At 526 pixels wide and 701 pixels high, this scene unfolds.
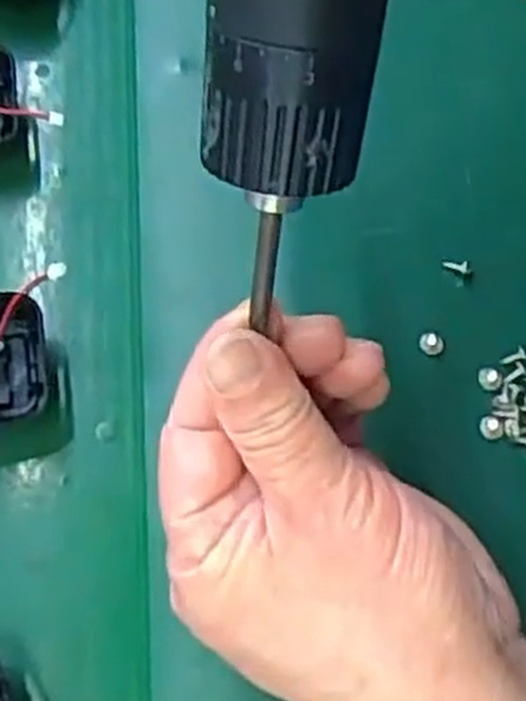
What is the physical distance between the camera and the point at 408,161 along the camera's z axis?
319 mm

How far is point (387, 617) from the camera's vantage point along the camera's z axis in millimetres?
207

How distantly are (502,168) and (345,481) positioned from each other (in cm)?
15.5

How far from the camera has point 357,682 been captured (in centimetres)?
20.9

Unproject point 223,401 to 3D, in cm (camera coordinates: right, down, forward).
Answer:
(-0.9, 1.1, 21.3)

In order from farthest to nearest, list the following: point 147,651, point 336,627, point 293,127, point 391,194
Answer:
point 391,194, point 147,651, point 336,627, point 293,127

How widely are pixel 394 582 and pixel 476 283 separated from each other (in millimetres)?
141

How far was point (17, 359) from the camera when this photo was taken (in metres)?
0.309

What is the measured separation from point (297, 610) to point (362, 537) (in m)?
0.021

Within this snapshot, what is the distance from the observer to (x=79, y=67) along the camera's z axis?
351 millimetres

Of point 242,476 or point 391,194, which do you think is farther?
point 391,194

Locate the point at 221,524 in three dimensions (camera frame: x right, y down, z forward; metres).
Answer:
(-0.009, 0.039, 0.222)

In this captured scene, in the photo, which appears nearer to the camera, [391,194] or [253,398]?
[253,398]

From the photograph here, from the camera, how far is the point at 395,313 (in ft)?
1.033

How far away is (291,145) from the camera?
0.581 ft

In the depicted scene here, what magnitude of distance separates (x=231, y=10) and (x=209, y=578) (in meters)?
0.125

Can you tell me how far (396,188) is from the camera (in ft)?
1.053

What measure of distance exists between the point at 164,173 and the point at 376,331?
0.303 ft

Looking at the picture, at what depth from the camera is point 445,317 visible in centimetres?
31.6

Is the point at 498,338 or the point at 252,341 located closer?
the point at 252,341

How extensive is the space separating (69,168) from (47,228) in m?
0.026

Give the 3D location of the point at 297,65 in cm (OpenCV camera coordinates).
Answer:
(0.6, -5.2, 16.7)

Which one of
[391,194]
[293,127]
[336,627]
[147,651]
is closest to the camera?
[293,127]
